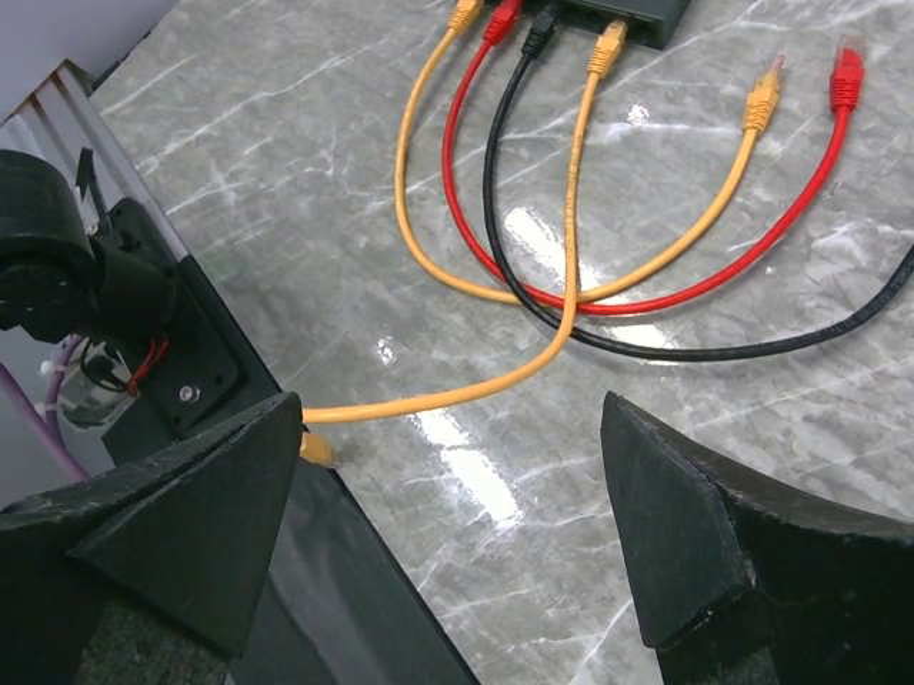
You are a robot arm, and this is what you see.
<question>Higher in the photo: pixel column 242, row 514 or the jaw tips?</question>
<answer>The jaw tips.</answer>
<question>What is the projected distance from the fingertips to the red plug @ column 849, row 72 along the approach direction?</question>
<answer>About 21.4 centimetres.</answer>
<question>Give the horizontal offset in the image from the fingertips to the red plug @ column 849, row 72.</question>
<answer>20.3 centimetres right.</answer>
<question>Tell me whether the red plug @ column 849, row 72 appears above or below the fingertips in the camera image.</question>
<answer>Above.</answer>
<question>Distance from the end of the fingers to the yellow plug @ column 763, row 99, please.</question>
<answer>About 26.9 centimetres.</answer>
